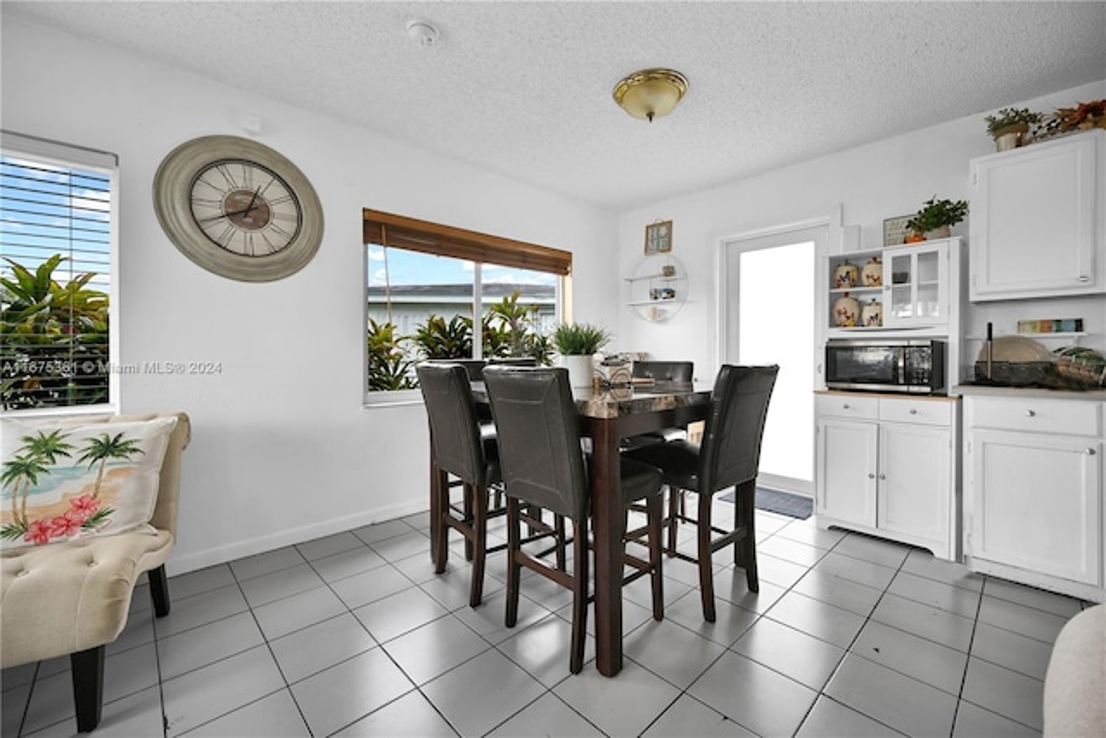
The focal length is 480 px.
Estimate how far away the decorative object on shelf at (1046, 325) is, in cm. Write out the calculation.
Edge pixels: (1017, 327), (1083, 325)
Real size ~ 35.8 cm
Apparent size = sqrt((1083 - 1017)**2 + (327 - 325)**2) = 66 px
Distance = focal length * real size / apparent size = 480 * 35.8 / 66 = 260.4 cm
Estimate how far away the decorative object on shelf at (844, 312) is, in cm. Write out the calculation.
Edge pixels: (845, 293), (845, 327)
Real size ~ 23.0 cm
Apparent size = 327 - 293 = 34 px
Distance = focal length * real size / apparent size = 480 * 23.0 / 34 = 324.7 cm
